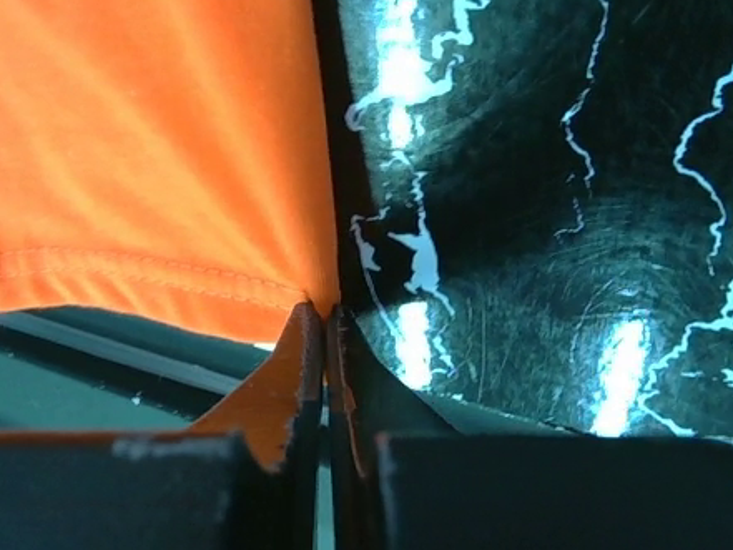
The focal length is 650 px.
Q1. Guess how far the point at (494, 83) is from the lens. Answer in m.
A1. That's 0.108m.

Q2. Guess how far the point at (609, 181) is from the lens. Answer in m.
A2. That's 0.110m.

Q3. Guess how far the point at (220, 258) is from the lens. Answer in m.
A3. That's 0.157m.

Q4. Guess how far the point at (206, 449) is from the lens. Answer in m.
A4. That's 0.035m.

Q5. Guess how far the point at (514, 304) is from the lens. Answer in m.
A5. That's 0.134m.

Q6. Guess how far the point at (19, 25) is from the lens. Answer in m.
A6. That's 0.136m.

